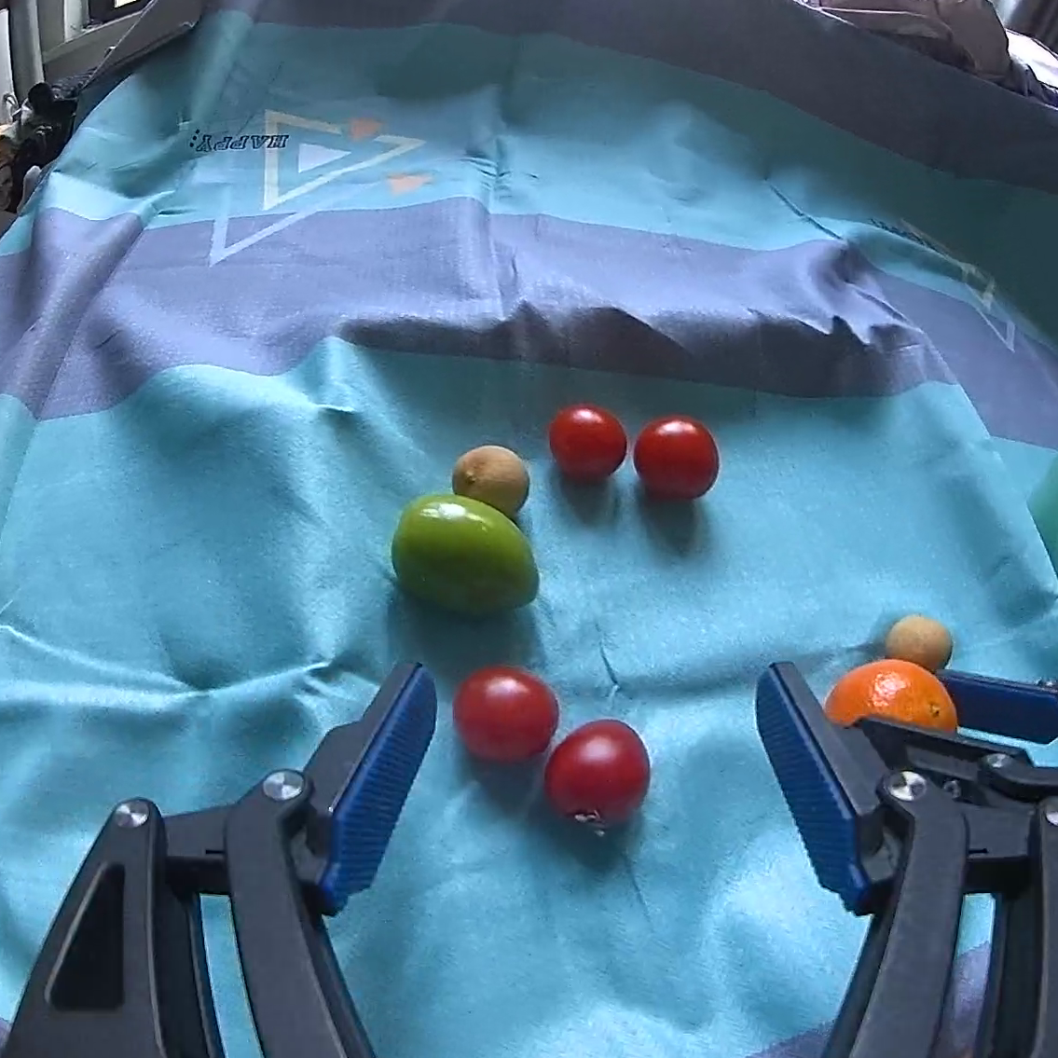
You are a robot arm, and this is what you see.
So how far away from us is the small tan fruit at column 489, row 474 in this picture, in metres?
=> I'd say 0.180 metres.
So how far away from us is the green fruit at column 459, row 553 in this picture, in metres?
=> I'd say 0.155 metres.
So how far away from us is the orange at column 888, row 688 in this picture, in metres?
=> I'd say 0.150 metres.
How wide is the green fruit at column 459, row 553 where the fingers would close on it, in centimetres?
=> 4.4 centimetres or so.
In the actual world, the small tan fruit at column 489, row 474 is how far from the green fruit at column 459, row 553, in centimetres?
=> 3.5 centimetres
